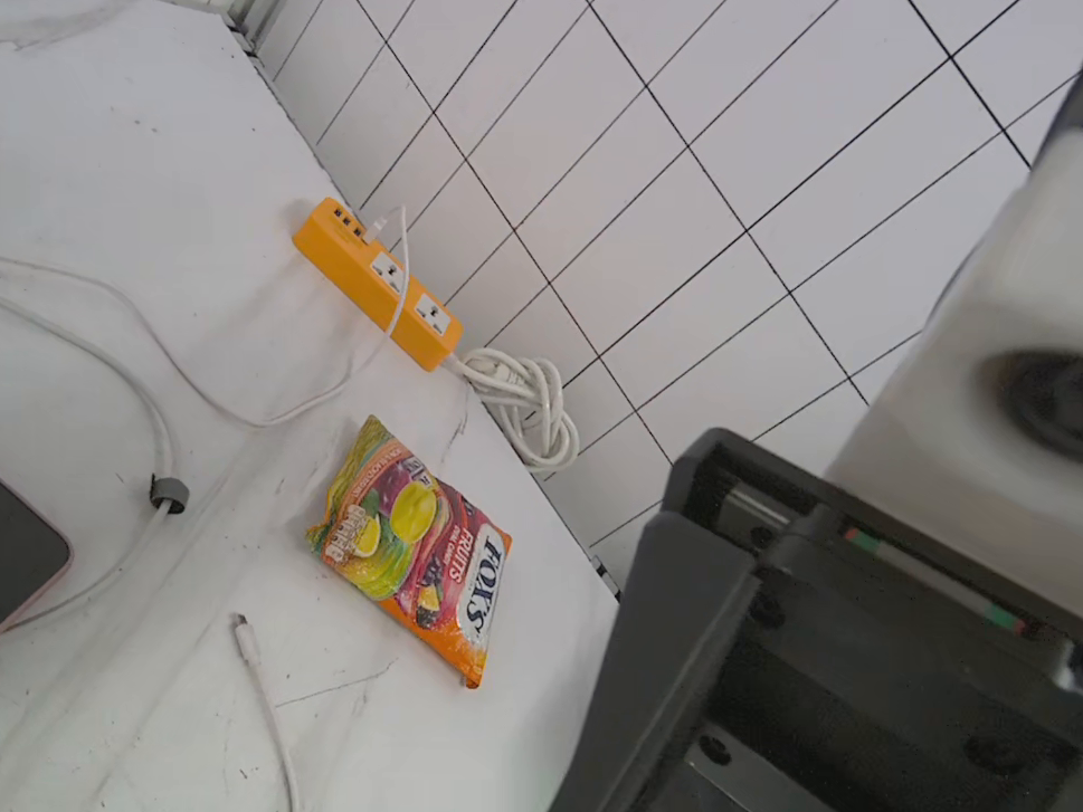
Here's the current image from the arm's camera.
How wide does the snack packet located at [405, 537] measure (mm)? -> Somewhere near 141 mm.
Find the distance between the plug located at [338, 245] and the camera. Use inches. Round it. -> The depth is 24 in.
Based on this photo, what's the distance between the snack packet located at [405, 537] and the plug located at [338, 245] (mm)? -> About 251 mm, straight-line.
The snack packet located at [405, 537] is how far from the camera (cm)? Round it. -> Roughly 50 cm from the viewpoint.
